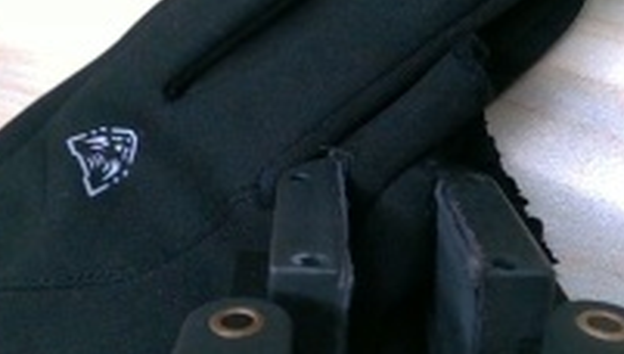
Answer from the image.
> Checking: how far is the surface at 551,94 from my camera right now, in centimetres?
Maybe 12.4 centimetres.
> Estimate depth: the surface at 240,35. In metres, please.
The surface at 240,35 sits about 0.129 metres away.
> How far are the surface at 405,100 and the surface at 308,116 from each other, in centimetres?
Approximately 1.7 centimetres.
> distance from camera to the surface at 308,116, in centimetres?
It's 11.1 centimetres away.
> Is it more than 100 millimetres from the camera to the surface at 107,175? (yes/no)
Yes
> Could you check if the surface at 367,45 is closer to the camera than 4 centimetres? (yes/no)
No
